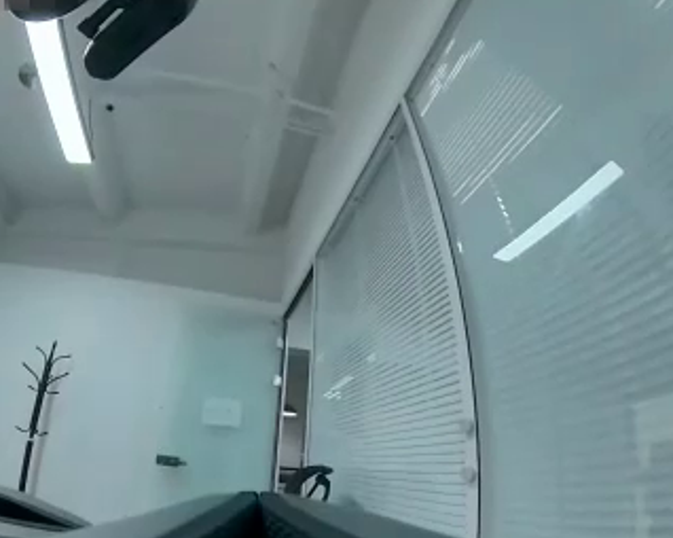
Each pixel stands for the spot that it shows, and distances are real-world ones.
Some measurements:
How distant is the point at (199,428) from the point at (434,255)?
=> Approx. 205 cm.
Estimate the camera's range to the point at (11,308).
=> Approx. 183 cm.
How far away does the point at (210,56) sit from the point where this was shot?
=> Approx. 203 cm.
